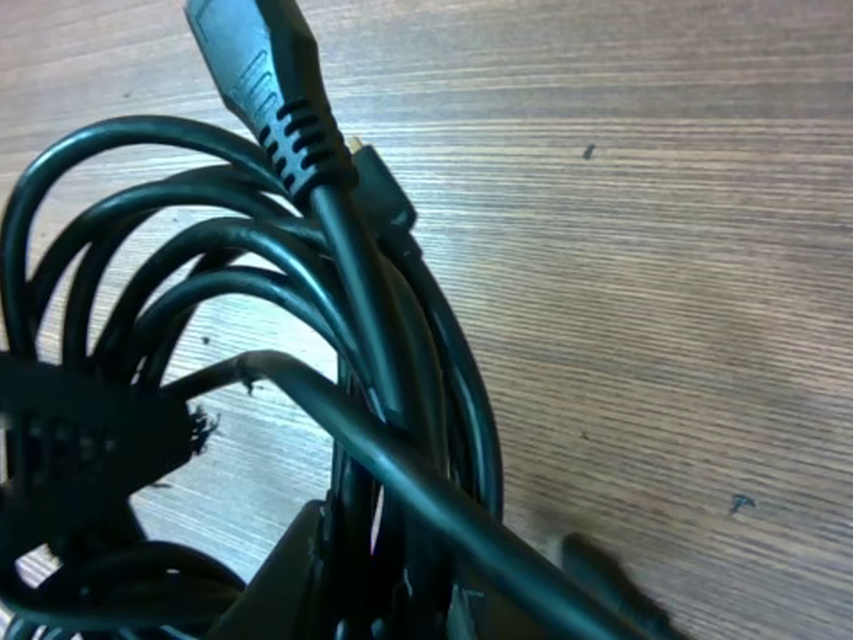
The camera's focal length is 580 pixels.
### Should the TCP slide left or right to align with the plug @ (x=255, y=36)? Use a full sentence.
Relative to my fingers, the plug @ (x=255, y=36) is on my left.

### From the camera, how far is the plug @ (x=255, y=36) (inches)? Tell me briefly.
The plug @ (x=255, y=36) appears at a camera distance of 3.8 inches.

### how far up or down should you move the gripper, in its own frame, to line up on the plug @ (x=255, y=36) (inches)? Use a full sentence.
To line the gripper up with the plug @ (x=255, y=36) in its own frame, it must move 2.9 inches up.

